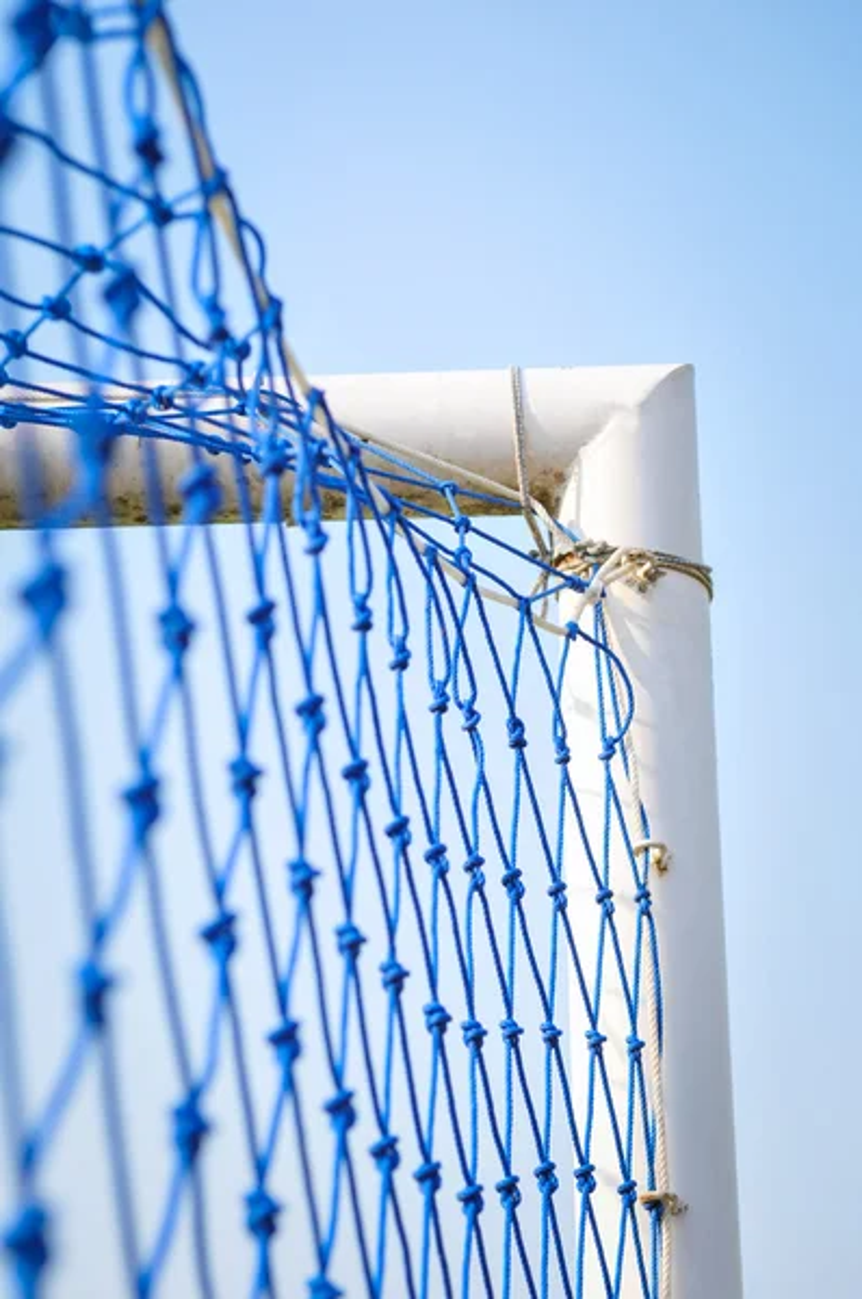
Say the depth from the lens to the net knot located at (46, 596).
Its depth is about 23.5 inches.

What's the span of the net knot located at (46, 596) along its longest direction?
About 0.7 inches.

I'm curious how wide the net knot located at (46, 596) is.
0.4 inches

